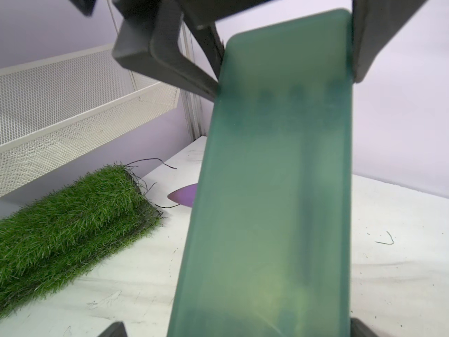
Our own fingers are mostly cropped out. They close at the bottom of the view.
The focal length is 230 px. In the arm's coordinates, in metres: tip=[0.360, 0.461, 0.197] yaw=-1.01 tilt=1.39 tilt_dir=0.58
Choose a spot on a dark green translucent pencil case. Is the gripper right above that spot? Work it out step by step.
Dark green translucent pencil case: pixel (266, 230)
Where the gripper would land: (233, 333)
Offset right in the image ≈ 0.016 m
Offset up in the image ≈ 0.023 m
Image right, in the arm's axes = (cos(yaw), sin(yaw)) = (cos(-1.01), sin(-1.01)) = (0.532, -0.847)
Image up, in the arm's axes = (-sin(yaw), cos(yaw)) = (0.847, 0.532)
Move = offset right * image right + offset up * image up = 0.016 * (0.532, -0.847) + 0.023 * (0.847, 0.532) = (0.028, -0.001) m
Target = tip + move = (0.360, 0.461) + (0.028, -0.001) = (0.388, 0.460) m
Distance to move = sqrt(0.028^2 + (-0.001)^2) = 0.028 m
Lined up (within 0.02 m)? 0.028 >= 0.02, so no
